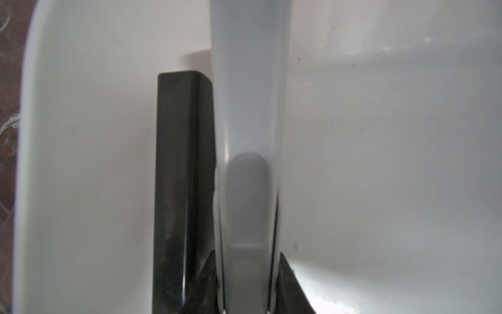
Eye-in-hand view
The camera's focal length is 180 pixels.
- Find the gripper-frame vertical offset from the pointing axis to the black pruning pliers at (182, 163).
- Shift 4.6 cm up.
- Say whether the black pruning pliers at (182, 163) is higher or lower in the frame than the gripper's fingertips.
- The black pruning pliers at (182, 163) is higher in the frame.
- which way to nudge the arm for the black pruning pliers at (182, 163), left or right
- Left, that's it.
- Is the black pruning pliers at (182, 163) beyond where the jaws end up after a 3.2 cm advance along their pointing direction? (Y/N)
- N
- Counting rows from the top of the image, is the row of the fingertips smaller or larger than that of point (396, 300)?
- The row number is smaller for the fingertips.
